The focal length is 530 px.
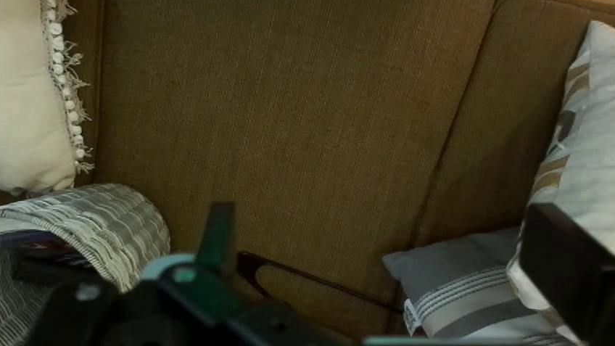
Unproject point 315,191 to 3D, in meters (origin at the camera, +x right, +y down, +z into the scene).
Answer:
(0.011, 0.028, 0.803)

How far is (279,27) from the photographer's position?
2.429 feet

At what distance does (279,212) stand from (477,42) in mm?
376

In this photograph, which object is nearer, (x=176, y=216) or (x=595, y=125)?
(x=595, y=125)

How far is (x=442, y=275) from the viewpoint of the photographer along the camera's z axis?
0.755 metres

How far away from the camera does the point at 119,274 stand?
59.0 cm

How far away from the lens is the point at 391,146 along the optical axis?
78.5cm

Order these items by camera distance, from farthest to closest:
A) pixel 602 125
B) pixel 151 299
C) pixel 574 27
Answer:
pixel 574 27 > pixel 602 125 > pixel 151 299

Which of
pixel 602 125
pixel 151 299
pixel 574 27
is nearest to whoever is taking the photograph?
pixel 151 299

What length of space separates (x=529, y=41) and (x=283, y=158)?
38.0 cm

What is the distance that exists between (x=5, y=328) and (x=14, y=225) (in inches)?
8.47

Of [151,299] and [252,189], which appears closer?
[151,299]

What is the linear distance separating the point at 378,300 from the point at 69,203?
48.1 cm

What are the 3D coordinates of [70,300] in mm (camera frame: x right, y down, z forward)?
(-46, 25, 102)

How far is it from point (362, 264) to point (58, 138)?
1.596 feet

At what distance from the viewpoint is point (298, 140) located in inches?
30.73

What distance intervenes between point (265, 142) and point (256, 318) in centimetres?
69.6

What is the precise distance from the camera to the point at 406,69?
2.475 feet

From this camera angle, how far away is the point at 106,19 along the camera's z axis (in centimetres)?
76.6

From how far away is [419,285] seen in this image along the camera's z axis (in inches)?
30.02

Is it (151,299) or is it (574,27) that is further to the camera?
(574,27)

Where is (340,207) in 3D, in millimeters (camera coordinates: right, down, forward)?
(49, 52, 810)

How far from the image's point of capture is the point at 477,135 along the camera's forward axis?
78.9 centimetres
